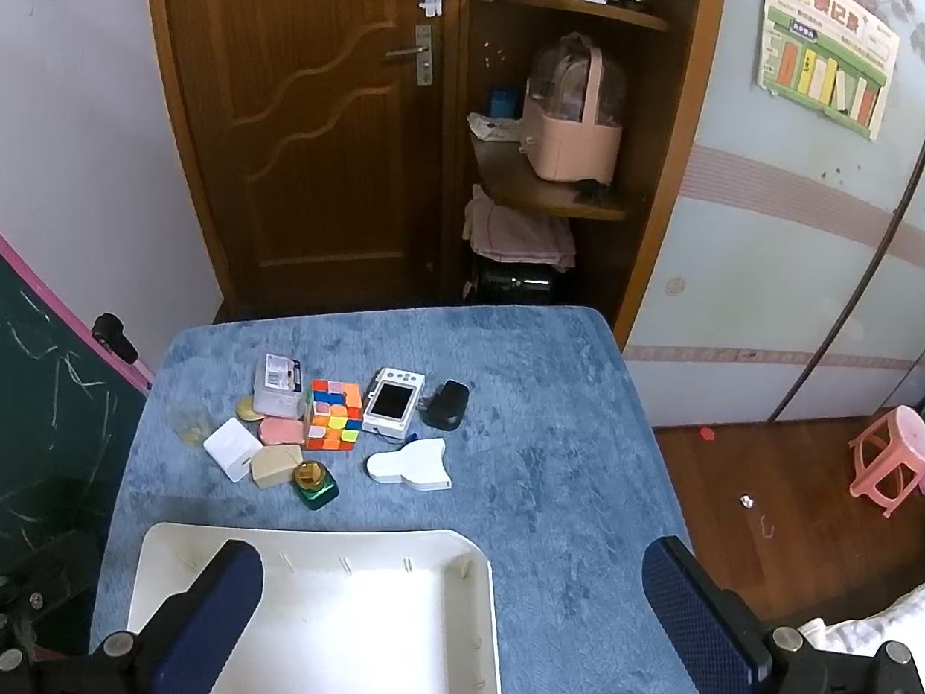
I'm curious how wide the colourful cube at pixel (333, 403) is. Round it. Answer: 6 cm
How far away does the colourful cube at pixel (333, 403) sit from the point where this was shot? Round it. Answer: 47 cm
